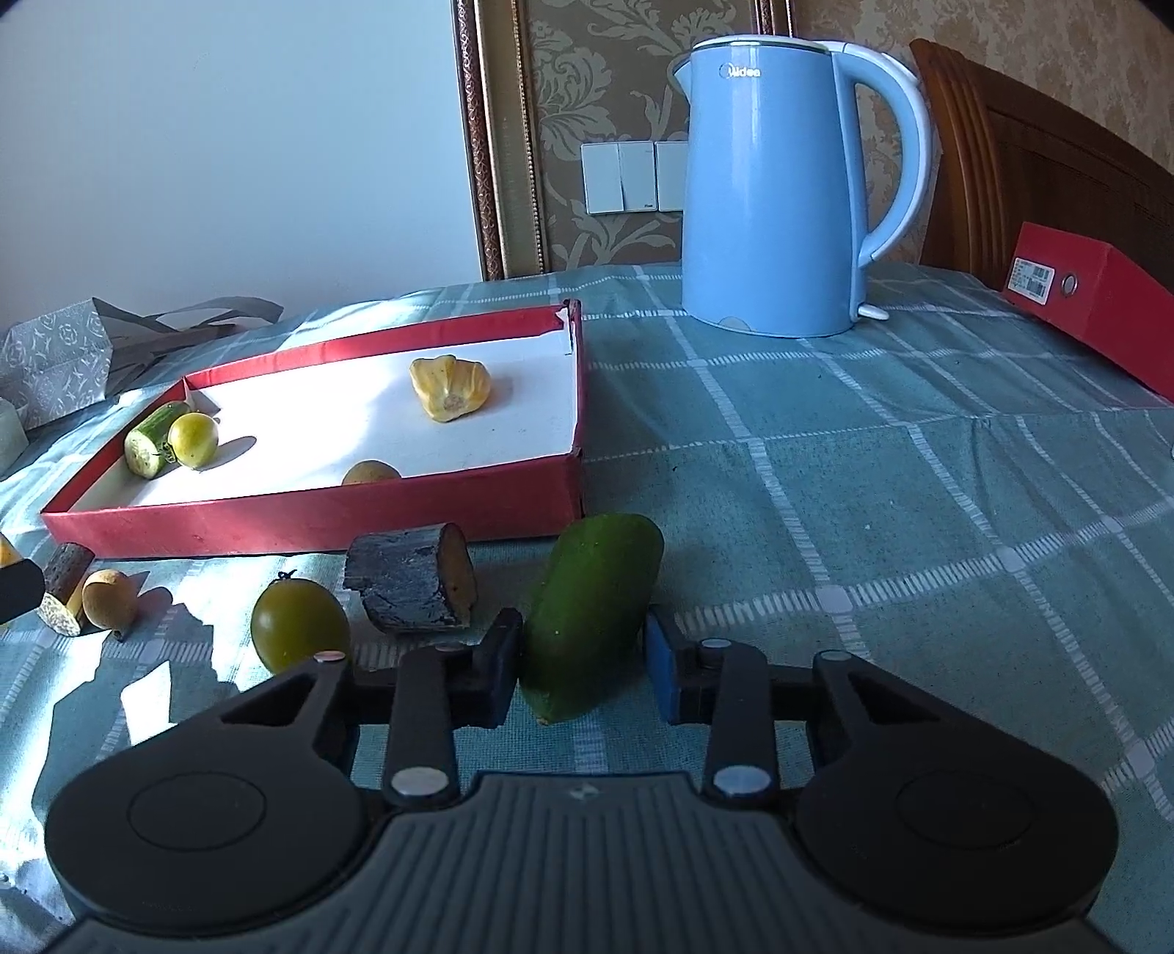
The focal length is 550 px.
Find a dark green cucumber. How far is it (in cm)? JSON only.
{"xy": [591, 610], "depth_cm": 12.9}
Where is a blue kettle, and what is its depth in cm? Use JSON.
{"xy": [778, 191], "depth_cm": 32.9}
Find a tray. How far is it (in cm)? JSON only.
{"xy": [330, 509], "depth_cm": 19.5}
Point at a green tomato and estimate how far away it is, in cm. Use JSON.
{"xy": [297, 623], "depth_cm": 14.8}
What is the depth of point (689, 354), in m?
0.358
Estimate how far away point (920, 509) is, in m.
0.207
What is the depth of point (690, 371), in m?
0.334
